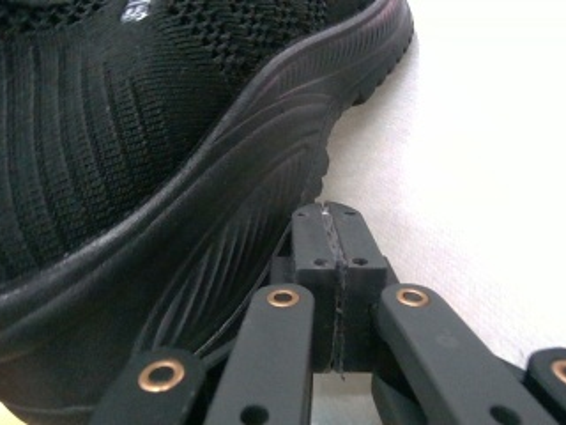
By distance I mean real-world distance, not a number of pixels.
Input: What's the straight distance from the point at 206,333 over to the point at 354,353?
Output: around 37 mm
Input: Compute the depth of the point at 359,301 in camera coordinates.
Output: around 81 mm
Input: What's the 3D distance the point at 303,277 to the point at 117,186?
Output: around 62 mm
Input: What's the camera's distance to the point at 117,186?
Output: around 110 mm
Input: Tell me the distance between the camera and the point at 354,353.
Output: around 83 mm
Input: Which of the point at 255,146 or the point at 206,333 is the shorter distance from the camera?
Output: the point at 206,333
